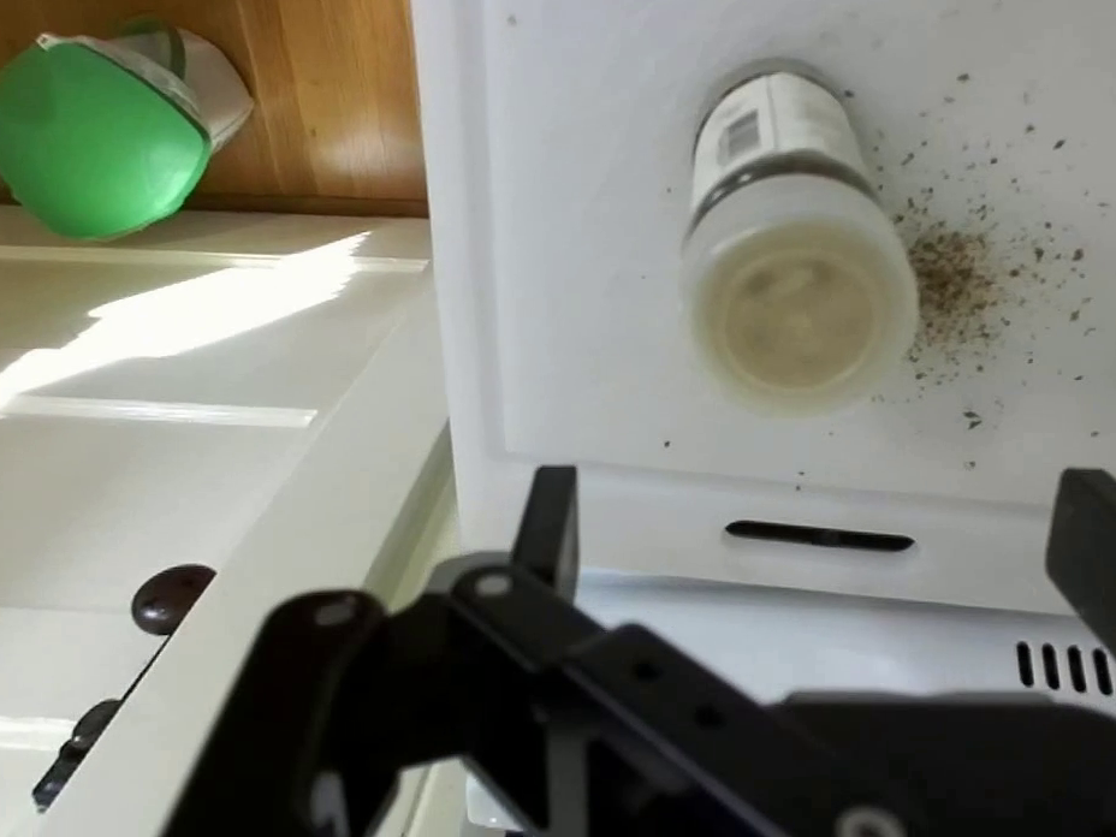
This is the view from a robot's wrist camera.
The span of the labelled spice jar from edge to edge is 3.9 cm.
